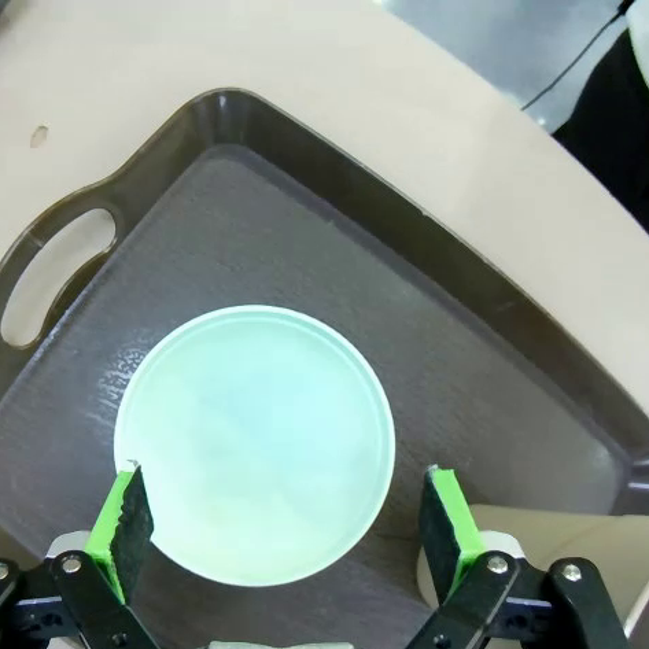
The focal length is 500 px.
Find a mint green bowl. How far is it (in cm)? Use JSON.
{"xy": [254, 419], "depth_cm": 20.1}
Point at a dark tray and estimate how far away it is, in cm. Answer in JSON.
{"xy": [239, 209], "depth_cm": 26.2}
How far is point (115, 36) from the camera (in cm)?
27.3
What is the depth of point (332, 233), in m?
0.266
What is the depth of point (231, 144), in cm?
26.6
